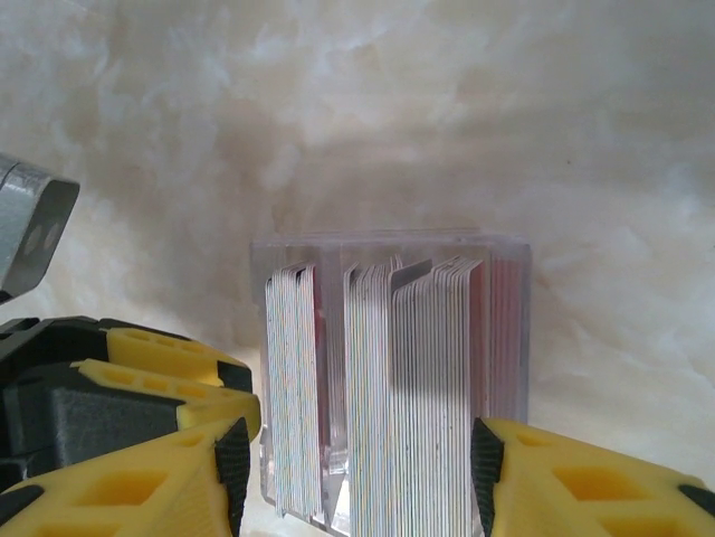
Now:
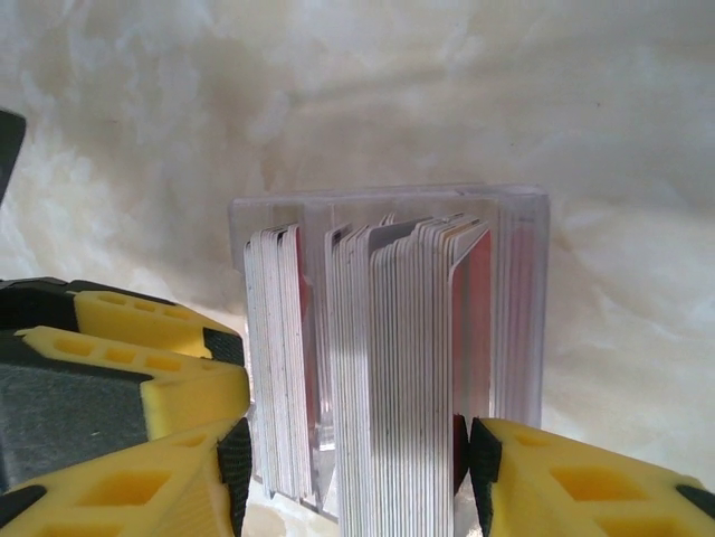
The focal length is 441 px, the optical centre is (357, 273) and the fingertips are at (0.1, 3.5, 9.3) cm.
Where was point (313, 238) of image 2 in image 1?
[326, 276]
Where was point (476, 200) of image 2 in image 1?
[471, 245]
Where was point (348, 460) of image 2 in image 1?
[360, 474]
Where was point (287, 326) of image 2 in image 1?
[303, 355]
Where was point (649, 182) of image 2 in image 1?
[615, 230]
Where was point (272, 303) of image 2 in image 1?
[289, 335]
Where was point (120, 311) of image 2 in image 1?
[144, 346]
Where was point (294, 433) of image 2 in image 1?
[306, 453]
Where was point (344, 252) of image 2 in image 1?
[360, 289]
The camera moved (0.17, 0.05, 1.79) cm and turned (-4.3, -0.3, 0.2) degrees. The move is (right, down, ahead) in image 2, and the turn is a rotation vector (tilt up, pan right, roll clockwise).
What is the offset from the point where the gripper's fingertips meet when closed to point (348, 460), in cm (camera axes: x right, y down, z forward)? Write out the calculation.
Match in image 1: (360, 474)
Lens distortion: small
Without the rotation = (360, 474) rotated by (4.3, 0.3, -0.2) degrees = (363, 435)
Disparity in y = 435 - 460 = -25 px
Pixels from centre = 435 - 273 = 162 px
Depth = (focal length · move down - pixels from centre · move ahead) / disparity = (441 · 0.05 - 162 · 1.79) / (-25) = (22.05 - 289.98) / (-25) = -267.93 / (-25) = 10.7 cm
Right of the camera = (x - centre x) · depth / focal length = (348 - 357) · 10.7 / 441 = -0.2 cm
Down from the camera = (y - centre y) · depth / focal length = (460 - 273) · 10.7 / 441 = 4.5 cm
From the fingertips = (right, down, depth) - fingertips = (-0.2, 4.5, 10.7) - (0.1, 3.5, 9.3) = (-0.3, 1.0, 1.4) cm
Between the fingers? maybe
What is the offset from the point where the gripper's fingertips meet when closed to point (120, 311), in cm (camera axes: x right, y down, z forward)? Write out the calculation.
Match in image 1: (144, 346)
Lens distortion: small
Without the rotation = (144, 346) rotated by (4.3, 0.3, -0.2) degrees = (149, 313)
Disparity in x = 149 - 120 = 29 px
Pixels from centre = 149 - 357 = -208 px
Depth = (focal length · move right - pixels from centre · move ahead) / disparity = (441 · 0.17 - (-208) · 1.79) / 29 = (74.97 - (-372.32)) / 29 = 447.29 / 29 = 15.4 cm
Right of the camera = (x - centre x) · depth / focal length = (120 - 357) · 15.4 / 441 = -8.3 cm
Down from the camera = (y - centre y) · depth / focal length = (311 - 273) · 15.4 / 441 = 1.3 cm
From the fingertips = (right, down, depth) - fingertips = (-8.3, 1.3, 15.4) - (0.1, 3.5, 9.3) = (-8.4, -2.2, 6.1) cm
Between the fingers? no
